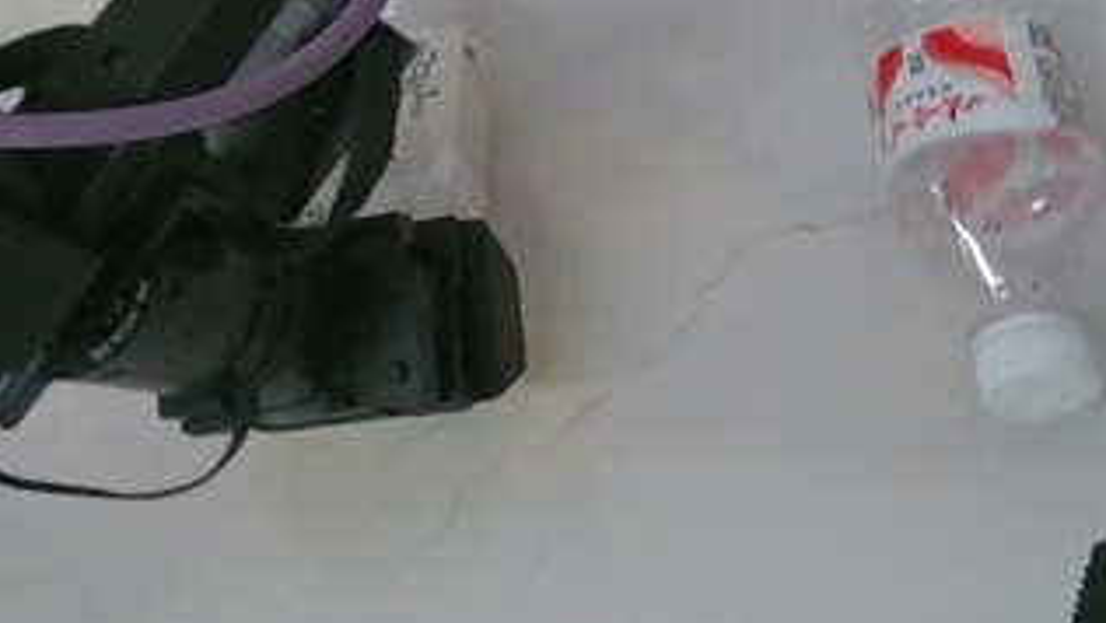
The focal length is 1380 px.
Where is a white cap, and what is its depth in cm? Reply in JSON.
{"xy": [1037, 369], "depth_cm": 37.6}
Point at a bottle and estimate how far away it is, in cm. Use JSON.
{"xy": [992, 159], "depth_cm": 40.7}
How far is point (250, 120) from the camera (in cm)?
33.8
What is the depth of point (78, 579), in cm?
52.0
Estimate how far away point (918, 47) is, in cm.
44.1
